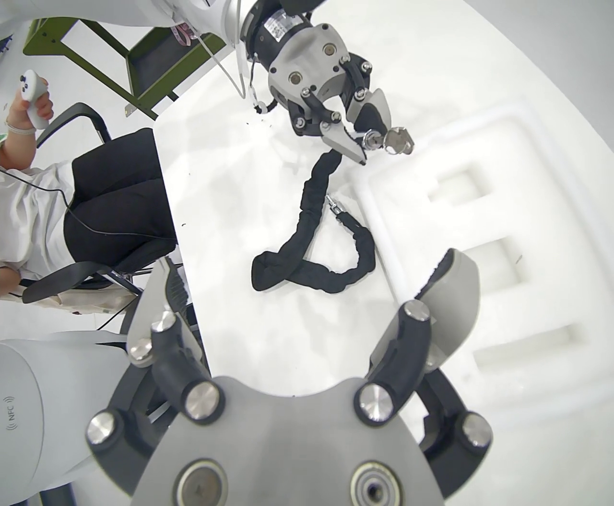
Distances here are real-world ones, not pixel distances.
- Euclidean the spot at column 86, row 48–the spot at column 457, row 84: 3245mm
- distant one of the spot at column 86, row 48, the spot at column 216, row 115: The spot at column 86, row 48
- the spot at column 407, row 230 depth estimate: 258mm
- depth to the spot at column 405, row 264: 253mm
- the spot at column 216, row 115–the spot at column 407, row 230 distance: 418mm
